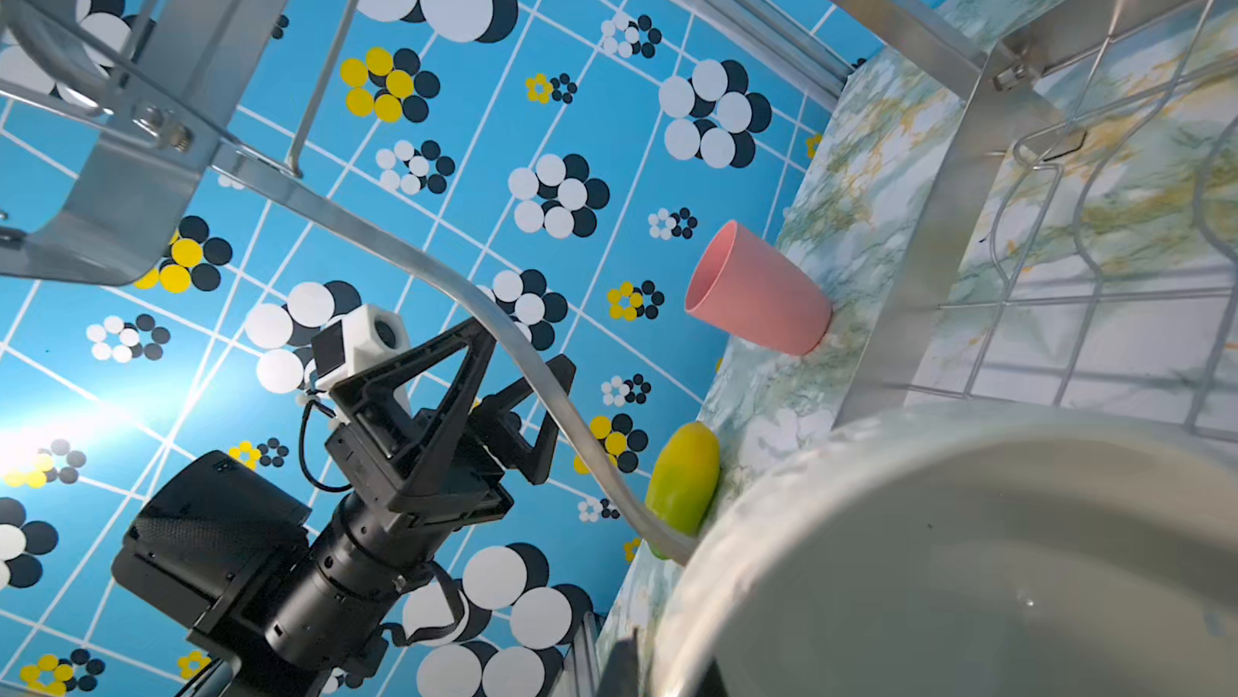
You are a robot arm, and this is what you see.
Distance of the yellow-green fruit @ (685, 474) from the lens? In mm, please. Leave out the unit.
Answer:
468
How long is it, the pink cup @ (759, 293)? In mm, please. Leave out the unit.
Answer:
122
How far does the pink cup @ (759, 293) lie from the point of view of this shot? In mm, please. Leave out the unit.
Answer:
400
